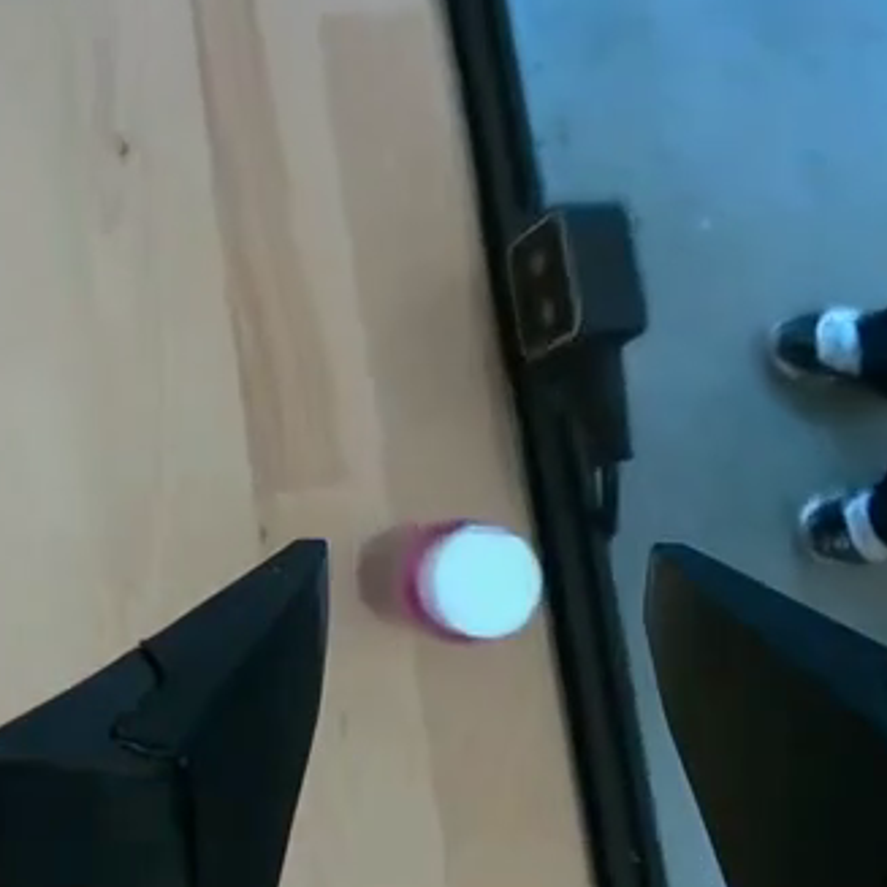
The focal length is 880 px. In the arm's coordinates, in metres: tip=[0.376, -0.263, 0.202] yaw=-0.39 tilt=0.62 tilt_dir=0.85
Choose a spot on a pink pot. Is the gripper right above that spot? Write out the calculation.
Pink pot: at (457, 581)
Going straight down, the gripper lands at: (301, 614)
Offset right in the image: about 0.026 m
Offset up in the image: about 0.006 m
Image right, in the arm's axes = (cos(yaw), sin(yaw)) = (cos(-0.39), sin(-0.39)) = (0.925, -0.380)
Image up, in the arm's axes = (-sin(yaw), cos(yaw)) = (0.380, 0.925)
Move = offset right * image right + offset up * image up = 0.026 * (0.925, -0.380) + 0.006 * (0.380, 0.925) = (0.026, -0.004) m
Goal = tip + move = (0.376, -0.263) + (0.026, -0.004) = (0.402, -0.267) m
Distance to move = sqrt(0.026^2 + (-0.004)^2) = 0.026 m
Lined up (within 0.02 m)? 0.026 >= 0.02, so no
